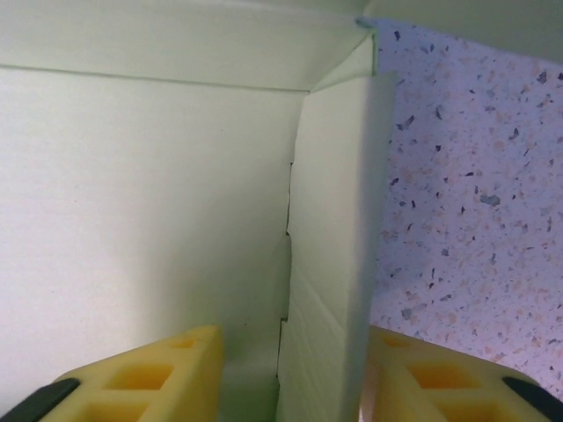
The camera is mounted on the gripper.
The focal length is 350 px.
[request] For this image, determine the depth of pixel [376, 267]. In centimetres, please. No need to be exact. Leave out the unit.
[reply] 10
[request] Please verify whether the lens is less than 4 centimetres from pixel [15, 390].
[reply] no
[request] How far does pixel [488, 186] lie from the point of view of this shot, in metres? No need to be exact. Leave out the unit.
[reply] 0.11
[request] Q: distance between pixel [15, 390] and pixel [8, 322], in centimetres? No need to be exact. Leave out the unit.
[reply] 2
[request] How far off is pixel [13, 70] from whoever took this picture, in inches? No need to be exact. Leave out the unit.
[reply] 3
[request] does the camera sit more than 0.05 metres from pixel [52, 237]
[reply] yes
